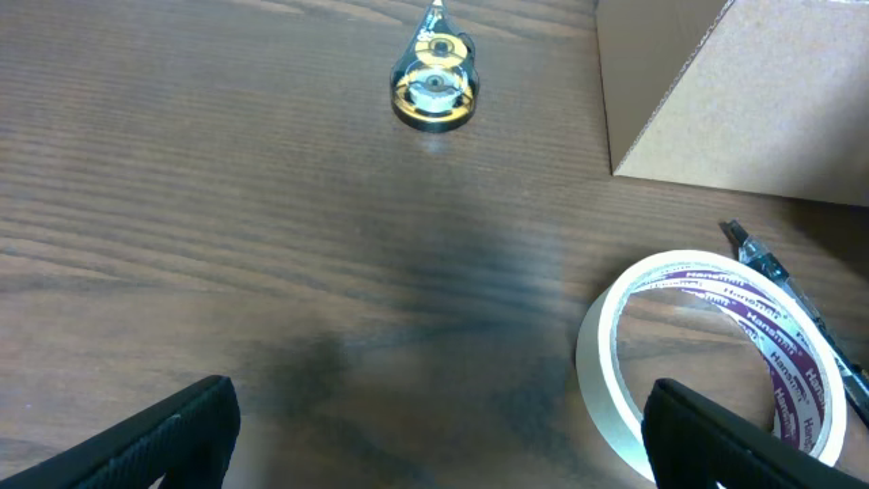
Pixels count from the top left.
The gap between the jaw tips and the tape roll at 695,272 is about 5.5 inches.
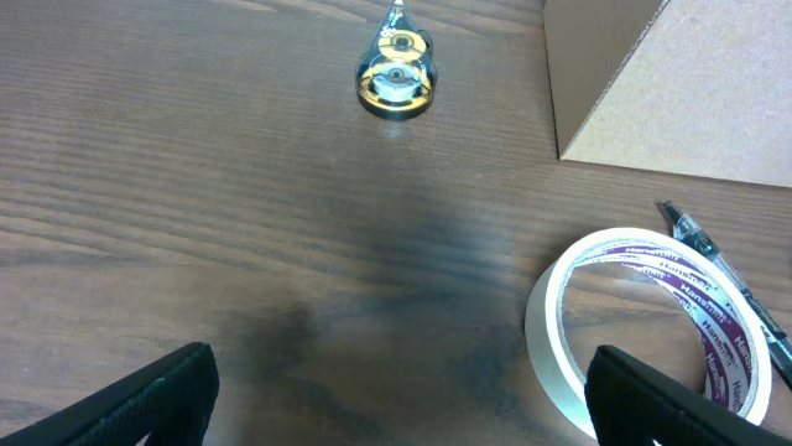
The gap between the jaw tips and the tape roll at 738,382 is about 5.9 inches.
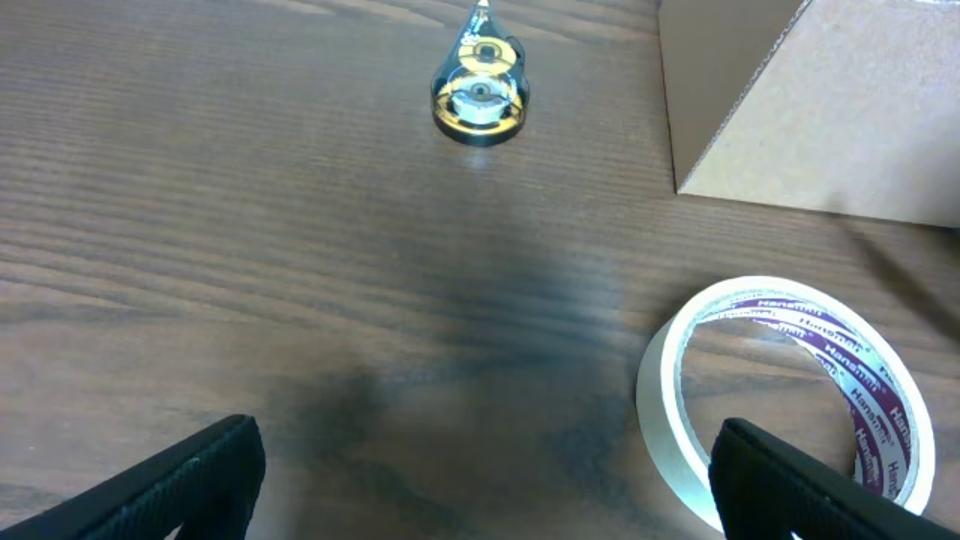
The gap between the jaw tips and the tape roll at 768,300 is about 5.5 inches.
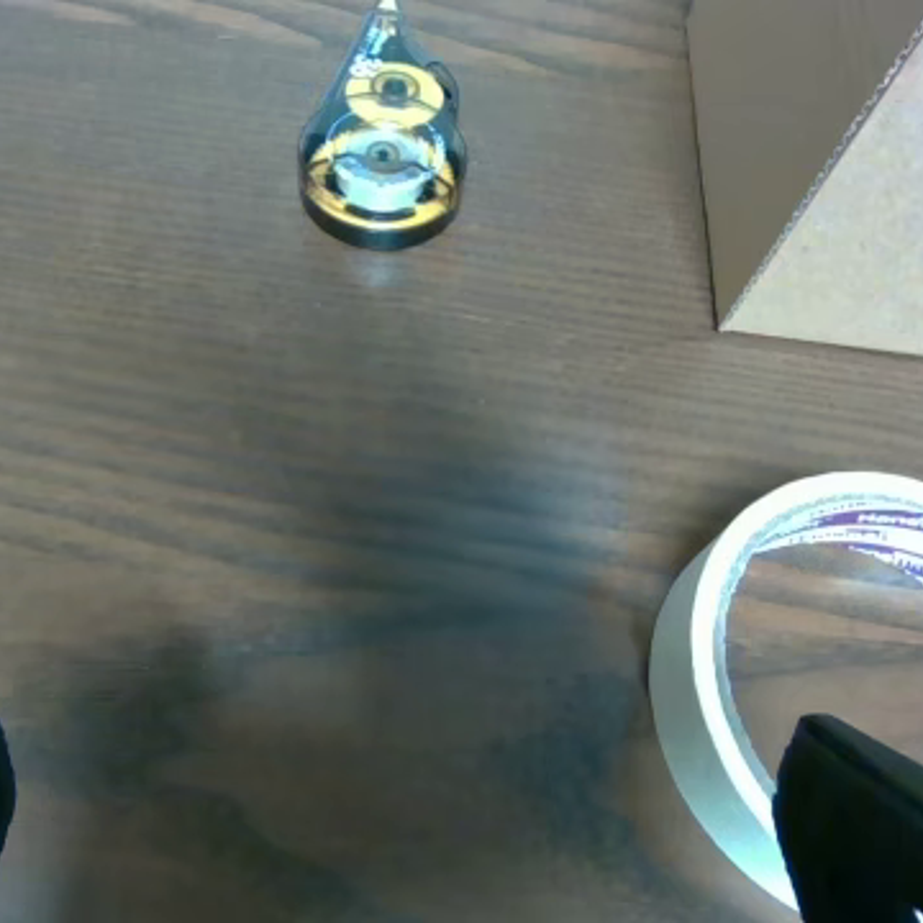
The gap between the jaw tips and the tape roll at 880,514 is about 5.6 inches.
